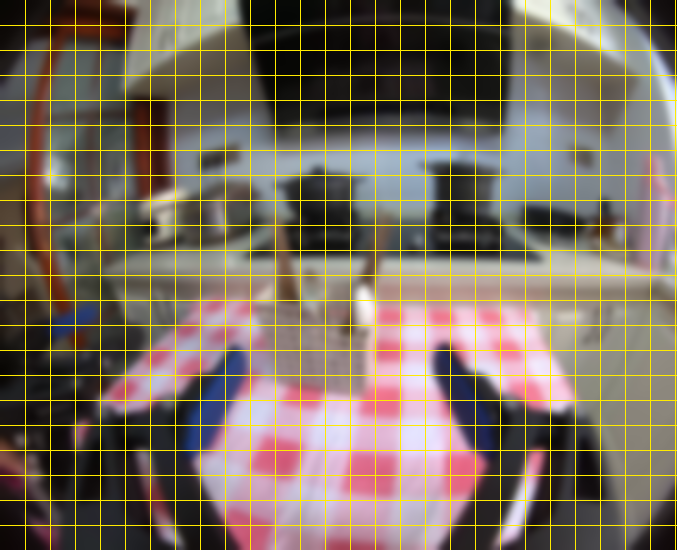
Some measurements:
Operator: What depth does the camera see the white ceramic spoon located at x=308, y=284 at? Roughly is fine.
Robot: About 14 inches from the camera.
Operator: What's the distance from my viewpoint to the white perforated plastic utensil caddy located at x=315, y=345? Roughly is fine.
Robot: Roughly 13 inches from the viewpoint.
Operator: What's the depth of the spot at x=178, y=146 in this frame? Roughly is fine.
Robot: 43 inches from the camera.
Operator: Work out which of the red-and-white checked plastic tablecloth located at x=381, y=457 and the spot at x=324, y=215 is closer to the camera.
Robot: the red-and-white checked plastic tablecloth located at x=381, y=457
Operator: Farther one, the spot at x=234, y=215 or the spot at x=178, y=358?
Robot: The spot at x=234, y=215, I'd say.
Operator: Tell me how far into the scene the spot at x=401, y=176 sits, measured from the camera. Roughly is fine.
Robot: It's about 39 inches away.
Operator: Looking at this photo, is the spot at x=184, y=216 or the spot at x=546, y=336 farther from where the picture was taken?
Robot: The spot at x=184, y=216 is further.
